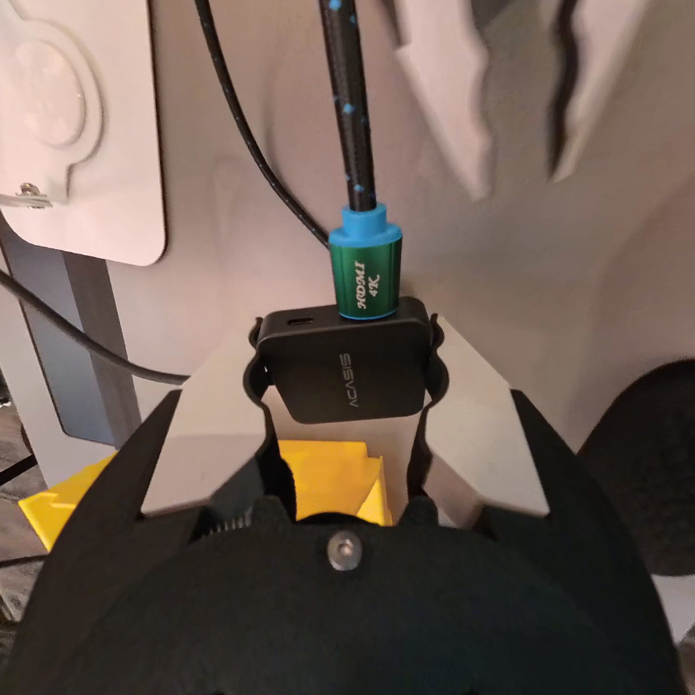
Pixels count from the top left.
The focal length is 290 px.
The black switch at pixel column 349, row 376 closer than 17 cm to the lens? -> yes
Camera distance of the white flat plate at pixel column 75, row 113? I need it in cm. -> Looks like 21.5 cm.
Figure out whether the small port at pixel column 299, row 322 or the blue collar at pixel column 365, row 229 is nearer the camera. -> It looks like the blue collar is nearer.
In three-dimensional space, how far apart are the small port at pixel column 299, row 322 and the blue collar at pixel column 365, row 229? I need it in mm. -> They're about 40 mm apart.
